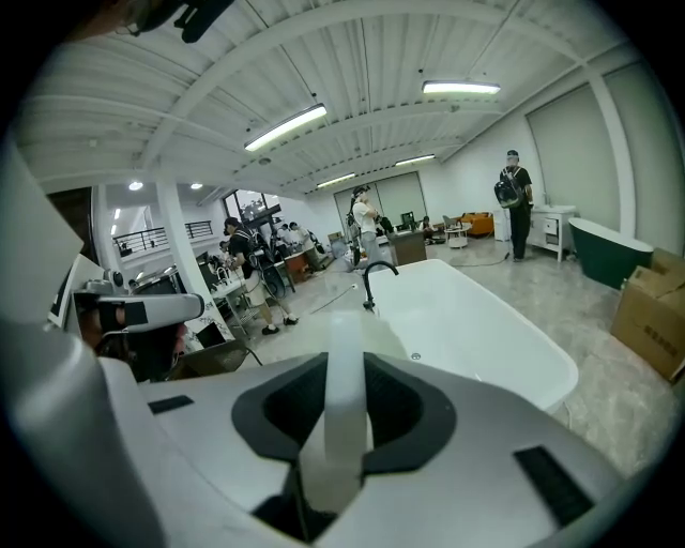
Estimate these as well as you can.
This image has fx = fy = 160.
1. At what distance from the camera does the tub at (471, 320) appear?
Approx. 0.86 m
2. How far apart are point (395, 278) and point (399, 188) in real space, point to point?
Approx. 4.81 m
